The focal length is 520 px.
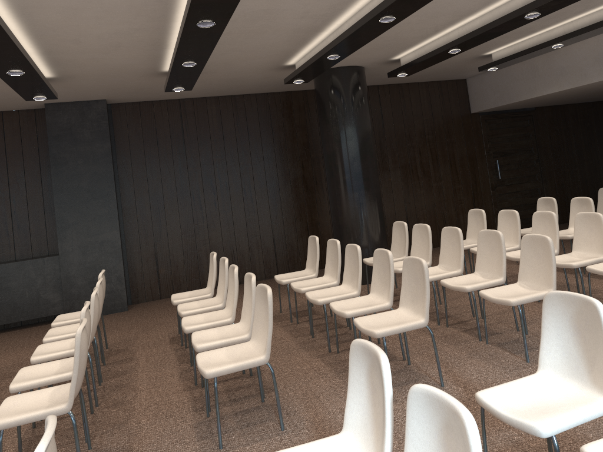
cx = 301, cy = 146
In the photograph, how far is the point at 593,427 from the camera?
2968mm

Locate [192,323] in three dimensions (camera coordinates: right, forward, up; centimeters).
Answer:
(-98, 463, -159)

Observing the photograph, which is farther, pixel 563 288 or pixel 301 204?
pixel 301 204

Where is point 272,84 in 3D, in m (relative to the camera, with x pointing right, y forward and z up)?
(-0.46, 8.25, 0.99)

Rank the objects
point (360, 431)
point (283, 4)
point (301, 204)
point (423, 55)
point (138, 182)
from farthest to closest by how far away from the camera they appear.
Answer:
point (301, 204), point (138, 182), point (423, 55), point (283, 4), point (360, 431)

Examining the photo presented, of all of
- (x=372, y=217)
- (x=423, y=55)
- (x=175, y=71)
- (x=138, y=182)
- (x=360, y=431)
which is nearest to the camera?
(x=360, y=431)

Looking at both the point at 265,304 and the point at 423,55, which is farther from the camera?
the point at 423,55

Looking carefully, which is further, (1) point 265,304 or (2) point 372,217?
(2) point 372,217

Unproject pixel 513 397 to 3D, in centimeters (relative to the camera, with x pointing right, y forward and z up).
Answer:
(102, 248, -121)

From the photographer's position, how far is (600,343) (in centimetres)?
239

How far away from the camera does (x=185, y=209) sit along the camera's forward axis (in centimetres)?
835

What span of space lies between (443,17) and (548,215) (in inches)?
100.0

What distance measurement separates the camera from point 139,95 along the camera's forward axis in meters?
7.75

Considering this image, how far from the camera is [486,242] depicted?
5083mm

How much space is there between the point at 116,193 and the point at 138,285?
1465 millimetres

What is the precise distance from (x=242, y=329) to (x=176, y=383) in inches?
33.6

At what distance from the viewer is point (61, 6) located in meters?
3.93

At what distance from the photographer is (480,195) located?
10.1 m

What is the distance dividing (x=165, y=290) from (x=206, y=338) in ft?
14.1

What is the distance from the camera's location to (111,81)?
6.63m

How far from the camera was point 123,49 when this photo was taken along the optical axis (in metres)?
5.27

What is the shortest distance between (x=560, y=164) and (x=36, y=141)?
989 centimetres

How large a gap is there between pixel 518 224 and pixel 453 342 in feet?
7.51
